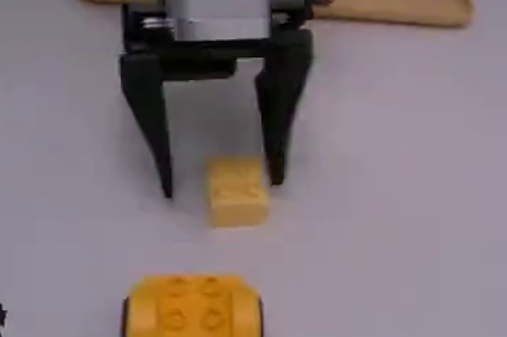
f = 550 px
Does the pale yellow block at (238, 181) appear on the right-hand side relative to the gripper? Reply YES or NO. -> NO.
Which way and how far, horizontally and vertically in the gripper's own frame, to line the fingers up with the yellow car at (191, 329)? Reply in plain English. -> Aligning the claw with the yellow car at (191, 329) in the tool frame takes 0.032 m left and 0.113 m down.
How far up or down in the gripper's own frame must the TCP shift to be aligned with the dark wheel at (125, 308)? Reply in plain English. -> In the tool frame, the vertical correction needed to align with the dark wheel at (125, 308) is 0.108 m down.
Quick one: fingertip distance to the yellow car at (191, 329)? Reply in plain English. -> The distance from the fingertips to the yellow car at (191, 329) is 0.155 m.
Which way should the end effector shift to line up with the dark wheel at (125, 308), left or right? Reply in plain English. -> Relative to the gripper, the dark wheel at (125, 308) is on the left.
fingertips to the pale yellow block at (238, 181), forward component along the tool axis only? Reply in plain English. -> The axial distance from the jaws to the pale yellow block at (238, 181) is 0.190 m.
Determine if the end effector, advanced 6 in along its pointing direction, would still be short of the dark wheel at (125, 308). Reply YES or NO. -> NO.
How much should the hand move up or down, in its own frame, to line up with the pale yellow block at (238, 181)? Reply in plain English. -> The up/down move of the end effector in its own frame that lines it up with the pale yellow block at (238, 181) is 0.095 m down.
